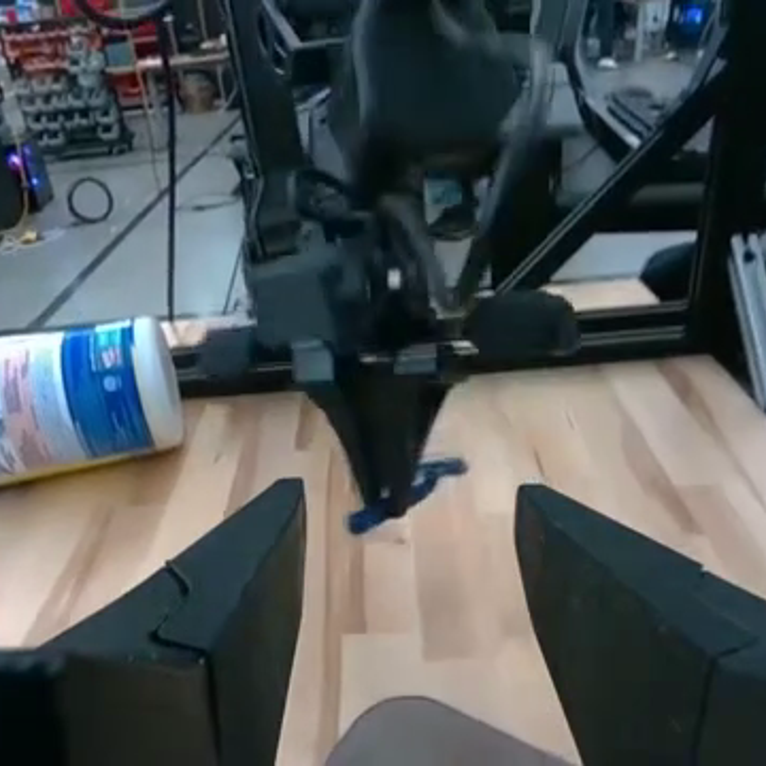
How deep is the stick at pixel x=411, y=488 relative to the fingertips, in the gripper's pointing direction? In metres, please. Close to 0.214 metres.
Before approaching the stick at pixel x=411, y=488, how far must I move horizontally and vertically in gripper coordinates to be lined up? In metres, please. You'd move 0.021 metres right and 0.110 metres down.
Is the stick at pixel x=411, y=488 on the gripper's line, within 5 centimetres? No
